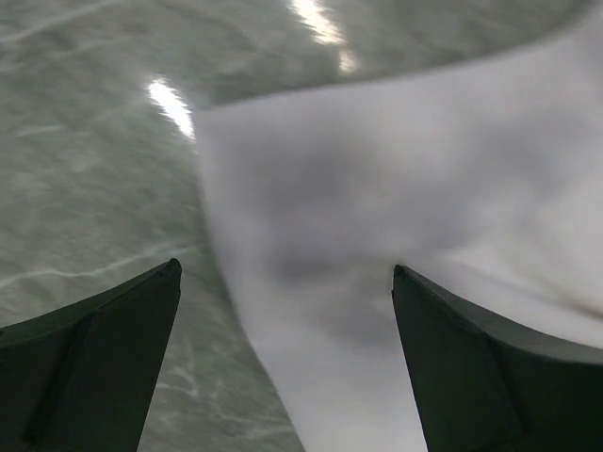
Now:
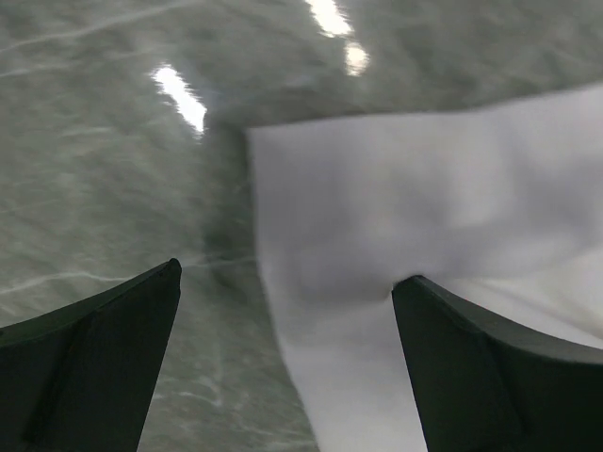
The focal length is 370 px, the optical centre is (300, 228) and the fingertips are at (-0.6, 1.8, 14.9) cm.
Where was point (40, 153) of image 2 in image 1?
out of view
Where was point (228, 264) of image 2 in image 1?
[185, 251]
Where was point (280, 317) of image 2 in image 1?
[244, 303]
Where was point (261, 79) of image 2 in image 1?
[197, 68]
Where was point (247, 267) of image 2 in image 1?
[204, 254]
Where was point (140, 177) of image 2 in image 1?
[93, 172]
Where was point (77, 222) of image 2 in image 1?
[38, 221]
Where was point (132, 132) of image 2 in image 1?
[80, 128]
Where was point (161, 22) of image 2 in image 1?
[96, 19]
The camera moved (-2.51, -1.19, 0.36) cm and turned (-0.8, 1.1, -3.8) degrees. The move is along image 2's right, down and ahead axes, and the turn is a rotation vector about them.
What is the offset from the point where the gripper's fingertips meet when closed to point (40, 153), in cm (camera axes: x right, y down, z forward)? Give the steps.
In image 1: out of view, so can't triangulate
Depth ≈ 15.6 cm
Right of the camera = (x − centre x) × depth / focal length = (40 − 300) × 15.6 / 370 = -11.0 cm
Down from the camera = (y − centre y) × depth / focal length = (153 − 228) × 15.6 / 370 = -3.2 cm
Offset = (right, down, depth) − fingertips = (-11.0, -3.2, 15.6) − (-0.6, 1.8, 14.9) = (-10.4, -5.0, 0.7) cm
Between the fingers? no
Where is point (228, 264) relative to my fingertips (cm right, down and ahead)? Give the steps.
In image 1: (185, 251)
Lens distortion: small
With the camera's turn undone = (185, 251) rotated by (0.8, -1.1, 3.8) degrees = (176, 238)
Shift in x = 176 − 228 = -52 px
Pixels from centre = 176 − 300 = -124 px
Depth = (focal length × move right − pixels from centre × move ahead) / shift = (370 × (-2.51) − (-124) × 0.36) / (-52) = (-928.7 − (-44.64)) / (-52) = -884.06 / (-52) = 17.0 cm
Right of the camera = (x − centre x) × depth / focal length = (228 − 300) × 17.0 / 370 = -3.3 cm
Down from the camera = (y − centre y) × depth / focal length = (264 − 228) × 17.0 / 370 = 1.7 cm
Offset = (right, down, depth) − fingertips = (-3.3, 1.7, 17.0) − (-0.6, 1.8, 14.9) = (-2.7, -0.1, 2.1) cm
Between the fingers? maybe
